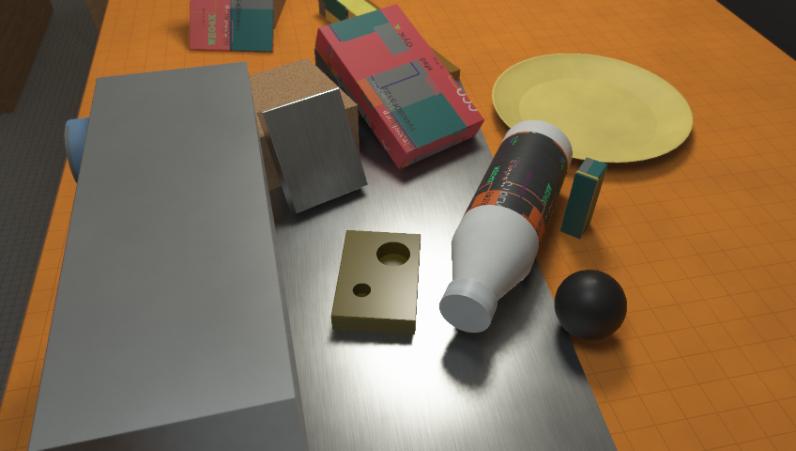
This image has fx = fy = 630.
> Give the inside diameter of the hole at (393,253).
approximately 2.1 cm
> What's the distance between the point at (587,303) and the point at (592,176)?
approximately 9.3 cm
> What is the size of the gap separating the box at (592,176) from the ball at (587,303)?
approximately 5.6 cm
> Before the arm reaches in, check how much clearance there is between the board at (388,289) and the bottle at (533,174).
approximately 1.5 cm
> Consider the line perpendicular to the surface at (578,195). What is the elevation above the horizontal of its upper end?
approximately 0°
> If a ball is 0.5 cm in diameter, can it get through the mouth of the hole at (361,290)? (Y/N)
Y
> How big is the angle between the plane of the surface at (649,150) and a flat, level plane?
approximately 25°
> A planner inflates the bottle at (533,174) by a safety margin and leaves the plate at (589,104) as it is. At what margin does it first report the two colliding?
approximately 2.1 cm
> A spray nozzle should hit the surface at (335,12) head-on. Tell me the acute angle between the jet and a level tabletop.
approximately 0°
